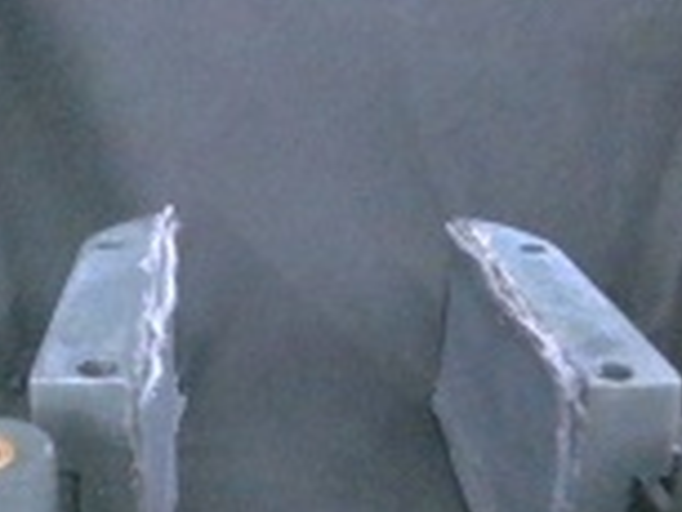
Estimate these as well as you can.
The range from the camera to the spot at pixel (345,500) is 13.0 cm.
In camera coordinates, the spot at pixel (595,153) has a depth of 15.3 cm.
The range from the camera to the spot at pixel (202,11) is 14.9 cm.
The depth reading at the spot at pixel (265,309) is 14.0 cm.
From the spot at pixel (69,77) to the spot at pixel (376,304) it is 5.9 cm.
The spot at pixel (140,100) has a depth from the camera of 14.7 cm.
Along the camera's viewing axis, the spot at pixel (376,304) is 14.1 cm out.
